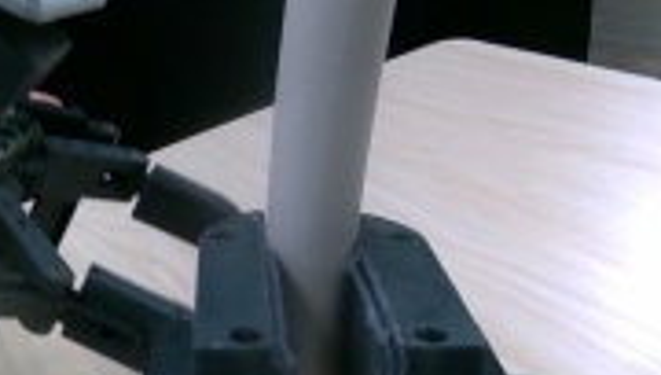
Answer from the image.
distance camera point column 291, row 211
(in m) Leave out the unit.

0.092

What's the distance to the ladle seen at column 343, row 68 from the camera position, in m? Leave out the unit.

0.085

Okay, point column 64, row 167 versus point column 240, row 101: which one's closer to the camera?

point column 64, row 167

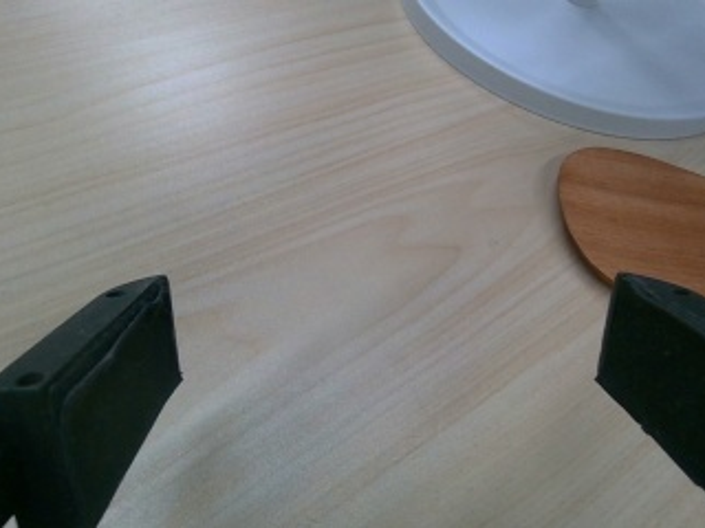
distance camera the spatula blade seen at column 684, row 225
(in m) Leave out the unit.

0.194

What's the distance to point column 657, row 168 from the camera position, in m? Leave out the unit.

0.209

Okay, point column 681, row 201 versus point column 56, row 221: which one's closer to the camera?

point column 56, row 221

